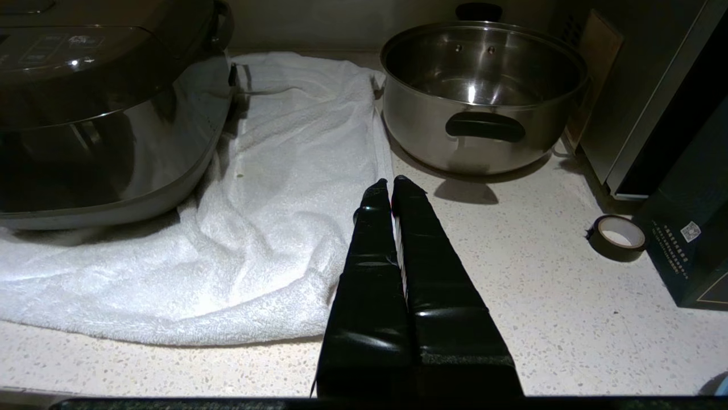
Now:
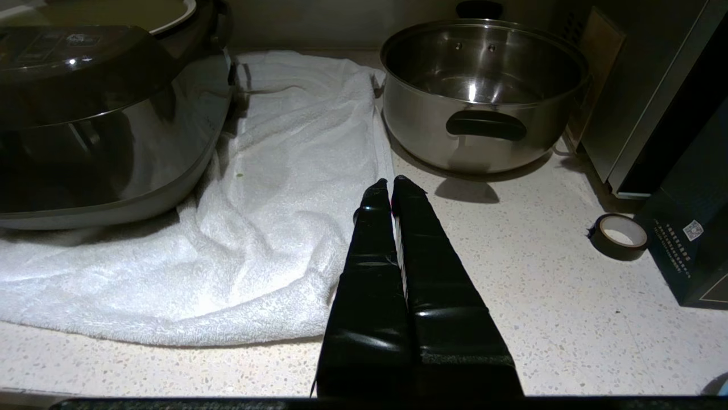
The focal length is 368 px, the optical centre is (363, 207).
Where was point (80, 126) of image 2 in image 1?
[81, 127]
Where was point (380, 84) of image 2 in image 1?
[380, 86]
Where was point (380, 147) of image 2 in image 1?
[379, 148]
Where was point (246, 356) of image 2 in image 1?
[246, 356]
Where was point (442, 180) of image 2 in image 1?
[442, 181]
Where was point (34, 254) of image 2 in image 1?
[35, 254]
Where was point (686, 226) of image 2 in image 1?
[683, 227]
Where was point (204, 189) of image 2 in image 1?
[205, 189]
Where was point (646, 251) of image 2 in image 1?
[644, 253]
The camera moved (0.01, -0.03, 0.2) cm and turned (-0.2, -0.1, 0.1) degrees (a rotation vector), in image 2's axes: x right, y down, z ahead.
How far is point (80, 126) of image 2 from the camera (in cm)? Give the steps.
In image 1: (81, 127)
Lens distortion: small
Corrected for the turn = (81, 127) rotated by (0.2, 0.1, -0.1) degrees = (82, 126)
Shift in x = 82 − 80 = 2 px, too small to triangulate
Depth by eye ≈ 29.0 cm
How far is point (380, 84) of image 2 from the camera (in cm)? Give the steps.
In image 1: (380, 86)
Lens distortion: small
Corrected for the turn = (380, 86) rotated by (0.2, 0.1, -0.1) degrees = (380, 85)
Shift in y = 85 − 84 = 1 px, too small to triangulate
Depth by eye ≈ 60.5 cm
